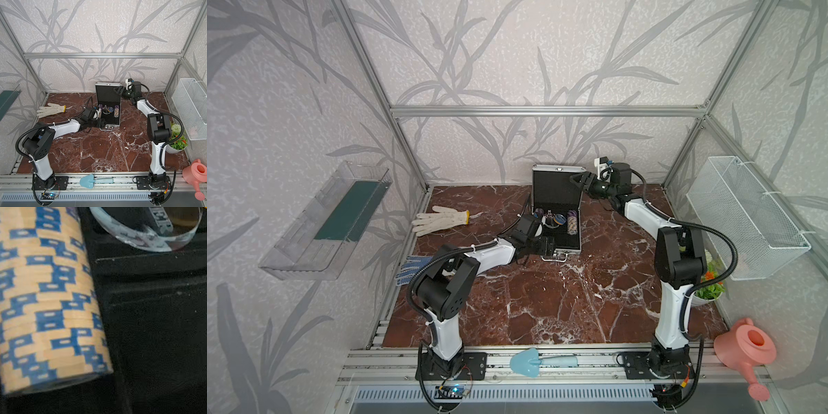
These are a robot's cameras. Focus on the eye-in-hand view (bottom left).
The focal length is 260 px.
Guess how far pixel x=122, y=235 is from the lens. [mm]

147

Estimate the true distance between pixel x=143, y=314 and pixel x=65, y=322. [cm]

5.1

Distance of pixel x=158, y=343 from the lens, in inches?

5.7

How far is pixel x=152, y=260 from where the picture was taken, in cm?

14.9

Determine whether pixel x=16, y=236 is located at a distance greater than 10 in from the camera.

No.

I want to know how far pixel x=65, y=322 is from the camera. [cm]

11.0

